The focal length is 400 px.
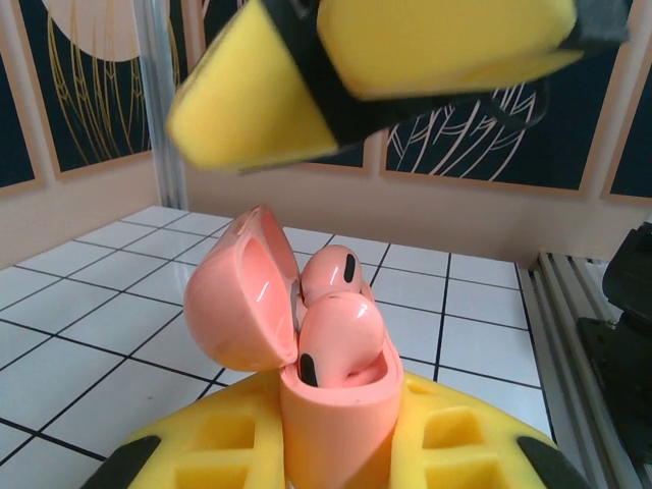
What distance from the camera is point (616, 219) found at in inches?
24.64

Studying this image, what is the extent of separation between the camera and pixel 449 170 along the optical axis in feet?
2.23

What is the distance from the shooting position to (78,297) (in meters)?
0.51

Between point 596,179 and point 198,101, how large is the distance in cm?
68.3

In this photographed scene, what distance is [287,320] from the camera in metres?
0.07

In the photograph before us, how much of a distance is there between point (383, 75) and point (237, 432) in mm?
64

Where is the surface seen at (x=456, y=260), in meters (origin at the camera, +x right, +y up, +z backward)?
(0.211, -0.021, -0.640)

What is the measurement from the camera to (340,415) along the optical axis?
60mm

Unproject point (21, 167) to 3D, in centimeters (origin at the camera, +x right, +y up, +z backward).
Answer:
(-43.3, 11.4, -57.1)

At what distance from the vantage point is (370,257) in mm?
642

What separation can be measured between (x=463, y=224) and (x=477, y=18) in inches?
26.74

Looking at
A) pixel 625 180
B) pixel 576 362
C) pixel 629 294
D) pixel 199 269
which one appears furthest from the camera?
pixel 625 180

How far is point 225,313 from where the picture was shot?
0.190ft

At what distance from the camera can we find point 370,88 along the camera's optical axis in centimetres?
6.6

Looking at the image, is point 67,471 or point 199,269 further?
point 67,471

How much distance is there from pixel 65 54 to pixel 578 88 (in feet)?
2.52

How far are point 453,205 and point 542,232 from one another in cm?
15.0

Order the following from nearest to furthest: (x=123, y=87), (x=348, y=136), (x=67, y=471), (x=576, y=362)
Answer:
(x=348, y=136), (x=67, y=471), (x=576, y=362), (x=123, y=87)

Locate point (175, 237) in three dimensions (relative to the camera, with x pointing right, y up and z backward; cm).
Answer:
(-25.3, 1.5, -68.7)

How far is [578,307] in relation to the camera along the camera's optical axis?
52.2 cm

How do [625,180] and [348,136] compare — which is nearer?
[348,136]

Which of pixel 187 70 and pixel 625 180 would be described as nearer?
pixel 625 180

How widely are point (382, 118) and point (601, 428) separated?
354 mm
